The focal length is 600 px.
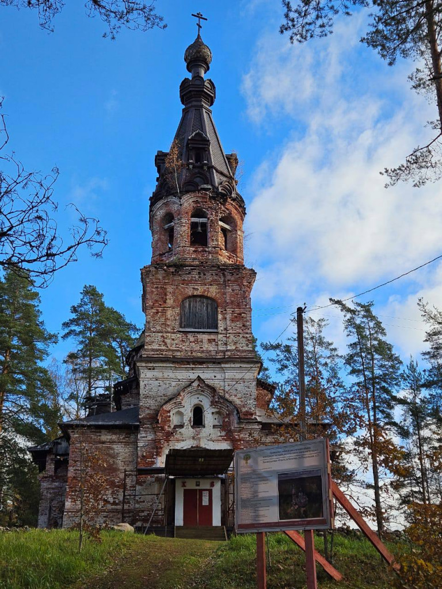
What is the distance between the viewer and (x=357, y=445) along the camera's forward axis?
36.7 ft

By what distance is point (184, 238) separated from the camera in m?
24.2

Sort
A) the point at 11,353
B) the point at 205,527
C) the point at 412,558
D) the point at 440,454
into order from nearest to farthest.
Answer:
1. the point at 412,558
2. the point at 440,454
3. the point at 205,527
4. the point at 11,353

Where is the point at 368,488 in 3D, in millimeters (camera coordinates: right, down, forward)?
(5922, 7822, 24078)

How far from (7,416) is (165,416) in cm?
920

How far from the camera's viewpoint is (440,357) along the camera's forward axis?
24.7 metres

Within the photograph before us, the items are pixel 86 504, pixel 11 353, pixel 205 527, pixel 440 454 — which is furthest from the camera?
pixel 11 353

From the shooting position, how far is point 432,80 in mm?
9367

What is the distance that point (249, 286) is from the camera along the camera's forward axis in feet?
76.5

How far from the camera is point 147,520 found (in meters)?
19.1

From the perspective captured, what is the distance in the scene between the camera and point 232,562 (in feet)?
36.0

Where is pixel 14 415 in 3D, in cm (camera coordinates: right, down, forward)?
(-916, 534, 2647)

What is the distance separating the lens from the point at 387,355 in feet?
86.9

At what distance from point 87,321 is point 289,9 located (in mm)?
29392

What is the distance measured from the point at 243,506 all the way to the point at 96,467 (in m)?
12.1

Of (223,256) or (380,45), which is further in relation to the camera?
(223,256)

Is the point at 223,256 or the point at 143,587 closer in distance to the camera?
the point at 143,587

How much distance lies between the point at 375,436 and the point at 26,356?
21.2 meters

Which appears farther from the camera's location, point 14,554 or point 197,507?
point 197,507

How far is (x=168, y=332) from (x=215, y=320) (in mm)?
1854

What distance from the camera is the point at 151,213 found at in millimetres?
26172

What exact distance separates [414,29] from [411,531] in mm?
7442

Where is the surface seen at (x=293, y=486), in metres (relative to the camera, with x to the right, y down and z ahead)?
(0.99, 2.61, 8.09)
